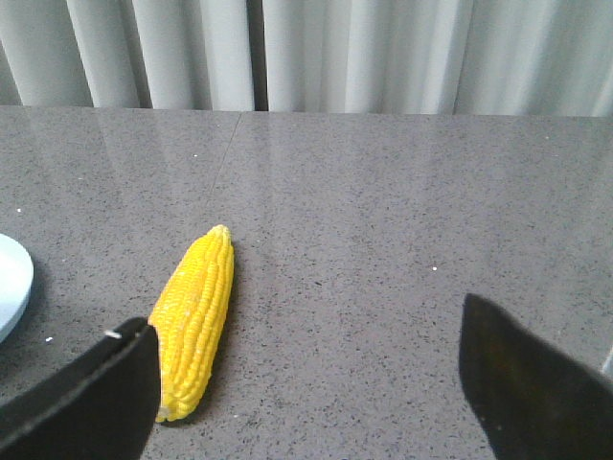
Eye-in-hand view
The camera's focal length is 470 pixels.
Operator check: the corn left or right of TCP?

Hmm, left.

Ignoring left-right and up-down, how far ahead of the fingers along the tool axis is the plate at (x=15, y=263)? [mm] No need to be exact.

Around 266 millimeters to go.

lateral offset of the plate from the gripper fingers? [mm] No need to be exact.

About 250 millimeters to the left, I think.

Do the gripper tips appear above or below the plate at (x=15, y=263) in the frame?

In the frame, the gripper tips are below the plate at (x=15, y=263).

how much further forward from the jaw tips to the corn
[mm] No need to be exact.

I'd say 176 millimeters.

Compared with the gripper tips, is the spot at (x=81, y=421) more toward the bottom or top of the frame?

The spot at (x=81, y=421) is nearer the bottom of the frame than the gripper tips.

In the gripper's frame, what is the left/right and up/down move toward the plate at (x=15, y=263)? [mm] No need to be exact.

It's 250 millimeters to the left and 106 millimeters down.

